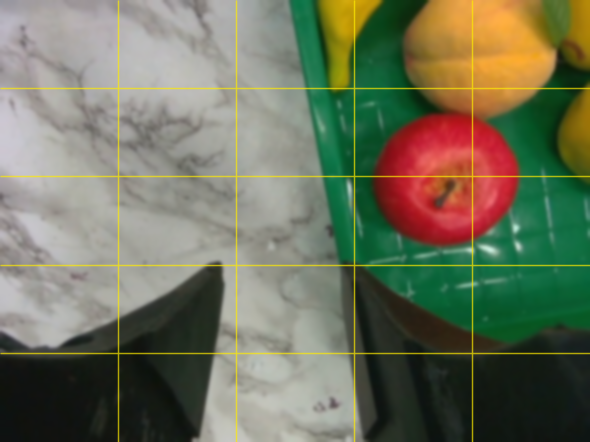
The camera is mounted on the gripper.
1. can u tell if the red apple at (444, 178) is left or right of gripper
right
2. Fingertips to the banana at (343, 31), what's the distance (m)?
0.140 m
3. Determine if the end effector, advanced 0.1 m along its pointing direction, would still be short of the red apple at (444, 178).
nope
